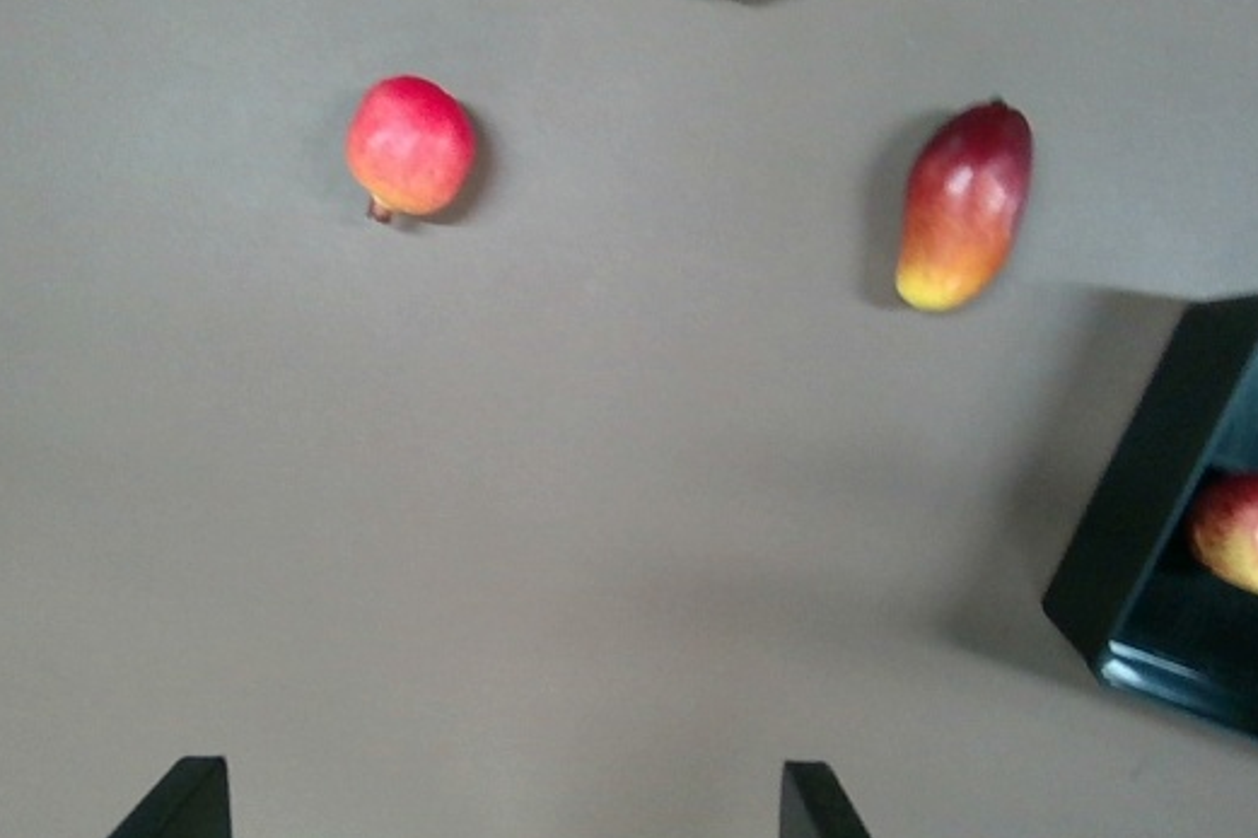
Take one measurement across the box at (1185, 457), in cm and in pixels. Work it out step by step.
Real span ≈ 26.0 cm
Edges: (1185, 312), (1185, 708)
Span in pixels = 708 - 312 = 396 px
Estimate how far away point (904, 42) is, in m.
0.568
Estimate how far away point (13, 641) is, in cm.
70.2
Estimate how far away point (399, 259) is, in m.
0.622
